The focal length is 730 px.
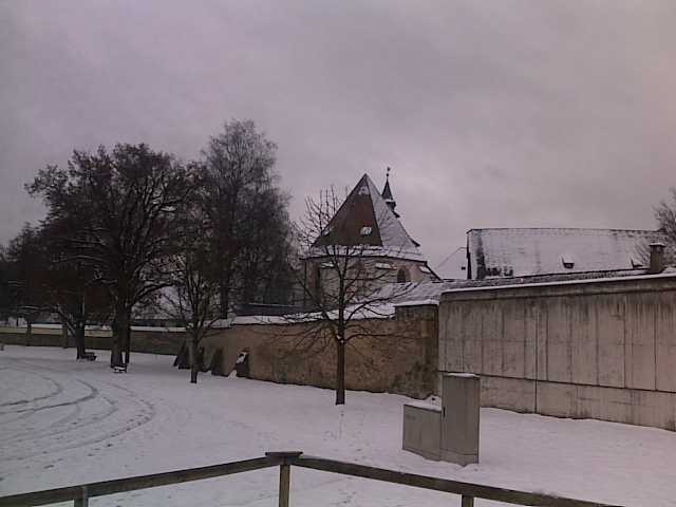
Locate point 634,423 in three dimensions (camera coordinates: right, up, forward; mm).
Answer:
(5958, -3409, 14656)

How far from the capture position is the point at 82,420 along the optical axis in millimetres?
15938

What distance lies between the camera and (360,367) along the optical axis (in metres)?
23.9

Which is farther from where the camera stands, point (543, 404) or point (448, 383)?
point (543, 404)

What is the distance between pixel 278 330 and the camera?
30.6m

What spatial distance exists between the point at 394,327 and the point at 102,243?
2176cm

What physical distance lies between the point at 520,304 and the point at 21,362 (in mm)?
29771

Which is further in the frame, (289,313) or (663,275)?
(289,313)

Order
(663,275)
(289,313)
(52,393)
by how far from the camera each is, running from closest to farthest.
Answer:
(663,275) → (52,393) → (289,313)

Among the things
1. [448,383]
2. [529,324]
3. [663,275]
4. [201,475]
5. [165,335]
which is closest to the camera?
[201,475]

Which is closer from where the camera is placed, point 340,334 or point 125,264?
point 340,334

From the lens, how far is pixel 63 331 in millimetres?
59281

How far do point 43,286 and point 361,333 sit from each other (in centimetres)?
2308

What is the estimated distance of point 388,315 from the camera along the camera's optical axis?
23062mm

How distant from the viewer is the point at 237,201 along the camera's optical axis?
150 ft

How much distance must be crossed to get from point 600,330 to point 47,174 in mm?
30914

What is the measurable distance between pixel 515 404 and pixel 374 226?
33896 mm

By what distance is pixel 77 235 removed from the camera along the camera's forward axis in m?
37.8

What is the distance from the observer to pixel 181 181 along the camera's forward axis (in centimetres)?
3834

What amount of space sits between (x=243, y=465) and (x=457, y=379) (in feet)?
20.1

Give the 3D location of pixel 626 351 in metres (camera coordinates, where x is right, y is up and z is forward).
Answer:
(5.94, -2.01, 14.98)

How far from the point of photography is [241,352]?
34312mm

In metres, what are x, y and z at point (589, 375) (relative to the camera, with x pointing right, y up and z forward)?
(5.45, -2.64, 15.78)
